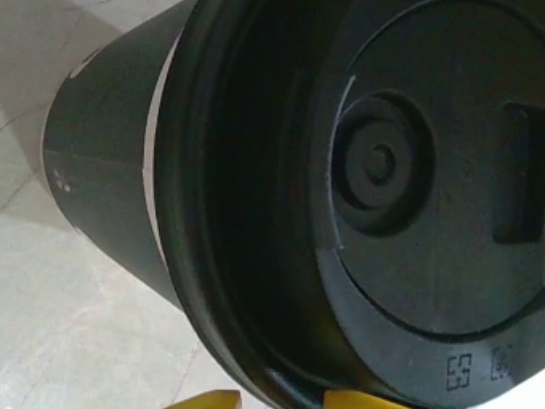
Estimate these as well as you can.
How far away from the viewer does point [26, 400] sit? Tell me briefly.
Point [26, 400] lies at roughly 182mm from the camera.
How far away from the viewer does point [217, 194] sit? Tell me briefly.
Point [217, 194] lies at roughly 82mm from the camera.
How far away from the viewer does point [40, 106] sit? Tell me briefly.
Point [40, 106] lies at roughly 176mm from the camera.
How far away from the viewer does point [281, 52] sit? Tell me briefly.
Point [281, 52] lies at roughly 79mm from the camera.
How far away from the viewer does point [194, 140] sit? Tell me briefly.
Point [194, 140] lies at roughly 79mm from the camera.
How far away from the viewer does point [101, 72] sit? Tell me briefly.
Point [101, 72] lies at roughly 138mm from the camera.
